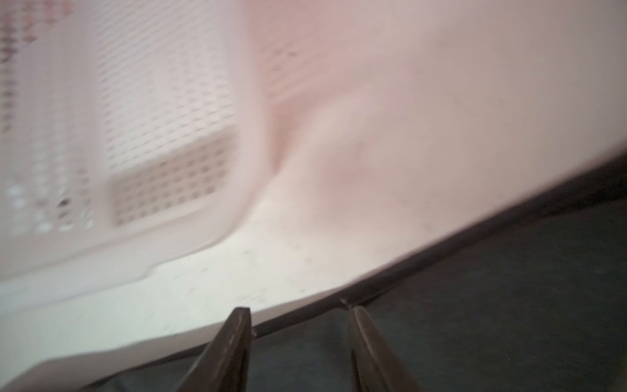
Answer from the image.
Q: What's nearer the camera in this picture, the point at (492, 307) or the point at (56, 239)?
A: the point at (492, 307)
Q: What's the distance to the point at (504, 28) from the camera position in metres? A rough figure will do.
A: approximately 0.16m
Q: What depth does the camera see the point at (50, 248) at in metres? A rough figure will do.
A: approximately 0.26m
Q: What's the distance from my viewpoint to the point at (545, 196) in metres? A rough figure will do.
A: approximately 0.14m
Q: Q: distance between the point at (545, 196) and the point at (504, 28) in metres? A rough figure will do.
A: approximately 0.11m
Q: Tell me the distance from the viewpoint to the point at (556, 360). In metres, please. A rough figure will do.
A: approximately 0.13m
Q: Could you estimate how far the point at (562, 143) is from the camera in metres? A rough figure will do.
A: approximately 0.14m
